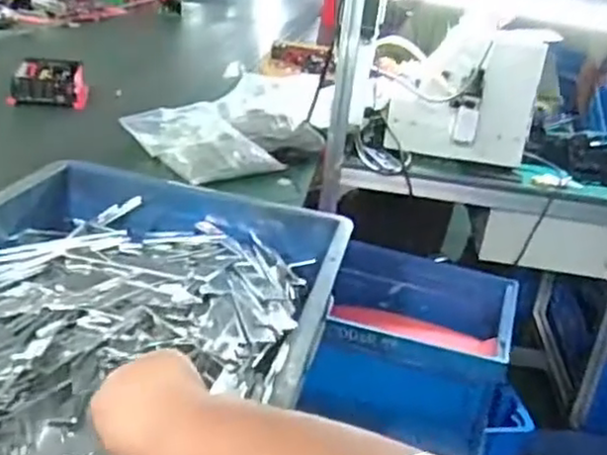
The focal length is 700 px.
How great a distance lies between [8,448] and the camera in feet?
2.08

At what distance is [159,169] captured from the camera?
144.2 centimetres

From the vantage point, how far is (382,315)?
5.488 ft

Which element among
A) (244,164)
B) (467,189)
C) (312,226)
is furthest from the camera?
(467,189)

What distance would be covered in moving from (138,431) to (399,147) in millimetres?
1235

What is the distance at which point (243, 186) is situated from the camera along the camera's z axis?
1407 millimetres

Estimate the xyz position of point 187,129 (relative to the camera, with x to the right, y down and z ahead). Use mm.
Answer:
(-241, -205, 1471)

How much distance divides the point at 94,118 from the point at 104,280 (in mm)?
1004

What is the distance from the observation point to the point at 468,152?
167.5 cm

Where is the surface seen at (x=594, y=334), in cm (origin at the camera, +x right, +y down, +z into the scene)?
(76.1, 28.0, 177.6)

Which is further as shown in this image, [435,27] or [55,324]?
[435,27]

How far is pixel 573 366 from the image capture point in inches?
78.15

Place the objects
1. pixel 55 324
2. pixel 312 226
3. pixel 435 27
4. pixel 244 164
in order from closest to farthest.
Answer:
pixel 55 324 < pixel 312 226 < pixel 244 164 < pixel 435 27

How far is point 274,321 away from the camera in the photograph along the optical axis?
30.08 inches

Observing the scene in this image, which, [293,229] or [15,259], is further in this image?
[293,229]

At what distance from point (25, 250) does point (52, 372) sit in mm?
187

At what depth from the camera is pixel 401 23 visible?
2226mm

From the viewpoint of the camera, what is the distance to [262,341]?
729mm

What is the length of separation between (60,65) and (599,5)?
138.4 cm

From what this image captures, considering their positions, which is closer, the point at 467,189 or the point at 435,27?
the point at 467,189

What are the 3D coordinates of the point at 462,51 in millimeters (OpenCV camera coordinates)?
(382, -422, 1659)

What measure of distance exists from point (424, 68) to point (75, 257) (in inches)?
43.26

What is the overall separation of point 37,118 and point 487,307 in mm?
1112
